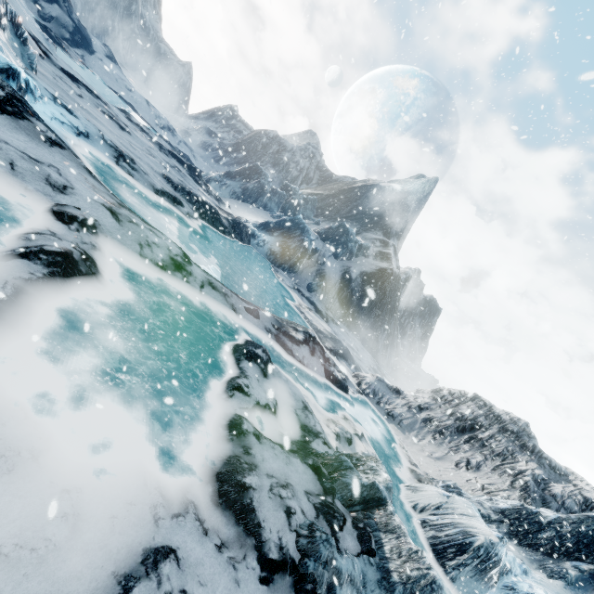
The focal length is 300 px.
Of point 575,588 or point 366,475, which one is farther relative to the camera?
point 575,588

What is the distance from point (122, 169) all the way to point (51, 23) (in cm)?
5008

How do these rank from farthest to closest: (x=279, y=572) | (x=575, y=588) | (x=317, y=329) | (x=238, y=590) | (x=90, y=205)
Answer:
1. (x=317, y=329)
2. (x=575, y=588)
3. (x=90, y=205)
4. (x=279, y=572)
5. (x=238, y=590)

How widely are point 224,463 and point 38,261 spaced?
4.30m

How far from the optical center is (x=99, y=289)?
5.65 metres

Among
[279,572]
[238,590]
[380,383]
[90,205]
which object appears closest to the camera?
[238,590]

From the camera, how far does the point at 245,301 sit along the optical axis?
12.2m

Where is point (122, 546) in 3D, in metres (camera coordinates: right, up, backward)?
(-1.66, -2.37, -2.82)

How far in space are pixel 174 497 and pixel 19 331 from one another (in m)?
2.87

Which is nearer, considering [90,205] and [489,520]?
[90,205]

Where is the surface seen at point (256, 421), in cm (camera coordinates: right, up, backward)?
(-85, -264, -629)

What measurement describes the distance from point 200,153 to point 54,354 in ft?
290

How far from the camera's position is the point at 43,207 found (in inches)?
247

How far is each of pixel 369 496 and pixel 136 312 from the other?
5887mm

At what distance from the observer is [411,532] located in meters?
8.41

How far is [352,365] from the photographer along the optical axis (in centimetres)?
1945

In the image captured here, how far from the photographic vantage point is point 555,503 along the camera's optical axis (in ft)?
44.0

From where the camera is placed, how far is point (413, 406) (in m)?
17.2

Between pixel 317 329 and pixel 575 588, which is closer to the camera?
pixel 575 588

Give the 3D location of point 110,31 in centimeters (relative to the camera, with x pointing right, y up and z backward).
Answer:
(-4883, 6978, -7794)

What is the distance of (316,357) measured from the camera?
512 inches

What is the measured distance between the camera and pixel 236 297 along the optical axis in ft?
36.6

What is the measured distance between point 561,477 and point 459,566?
11.7 metres
